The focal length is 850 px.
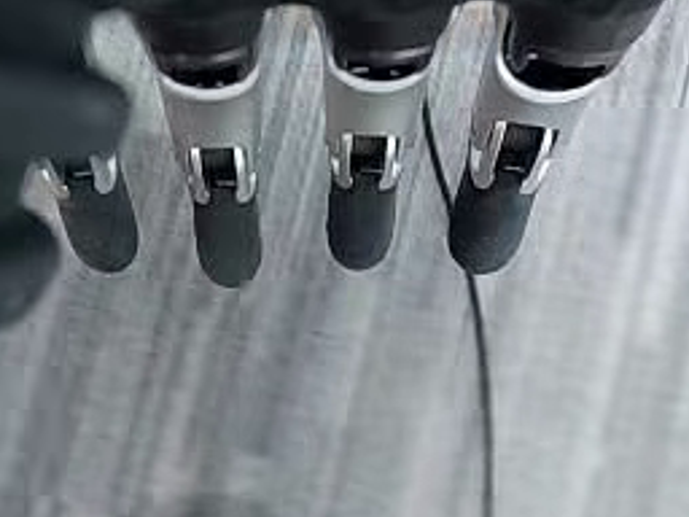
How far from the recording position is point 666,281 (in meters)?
0.628

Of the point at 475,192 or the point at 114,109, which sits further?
the point at 475,192

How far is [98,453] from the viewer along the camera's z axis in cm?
54.3

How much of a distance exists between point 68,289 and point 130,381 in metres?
0.078

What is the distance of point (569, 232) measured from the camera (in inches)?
24.80

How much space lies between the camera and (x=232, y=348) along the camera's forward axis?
1.893 feet

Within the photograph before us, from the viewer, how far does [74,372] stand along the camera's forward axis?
0.557 metres

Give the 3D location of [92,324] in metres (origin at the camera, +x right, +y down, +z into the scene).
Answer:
(-0.172, 0.042, 0.569)

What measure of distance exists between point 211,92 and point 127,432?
43.9 centimetres

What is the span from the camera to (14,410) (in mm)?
544

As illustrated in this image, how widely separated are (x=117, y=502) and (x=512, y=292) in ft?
1.000

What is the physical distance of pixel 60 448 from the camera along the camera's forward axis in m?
0.540

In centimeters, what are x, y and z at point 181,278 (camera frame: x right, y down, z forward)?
(-11.2, 1.2, 58.7)

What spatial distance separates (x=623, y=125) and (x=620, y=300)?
12.1cm

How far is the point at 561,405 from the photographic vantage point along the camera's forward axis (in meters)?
0.595

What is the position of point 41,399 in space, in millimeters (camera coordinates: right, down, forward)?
(-205, 92, 548)

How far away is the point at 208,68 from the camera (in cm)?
14.0

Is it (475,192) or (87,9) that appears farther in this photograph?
(475,192)

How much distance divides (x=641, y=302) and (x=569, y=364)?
64 mm

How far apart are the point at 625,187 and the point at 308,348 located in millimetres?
242
